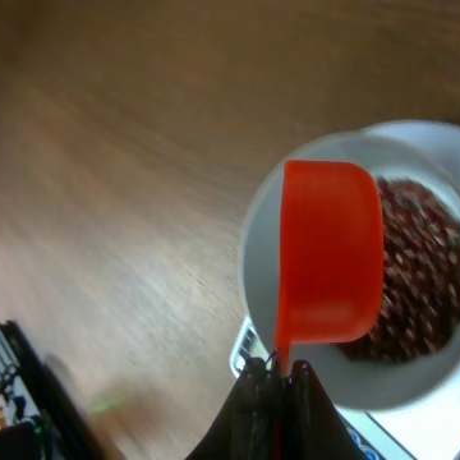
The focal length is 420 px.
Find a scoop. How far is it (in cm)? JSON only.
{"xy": [330, 300], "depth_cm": 12.7}
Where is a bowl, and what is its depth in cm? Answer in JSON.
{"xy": [367, 385], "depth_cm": 19.2}
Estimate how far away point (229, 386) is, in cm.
33.6
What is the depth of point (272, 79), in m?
0.319
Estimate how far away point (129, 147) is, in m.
0.430
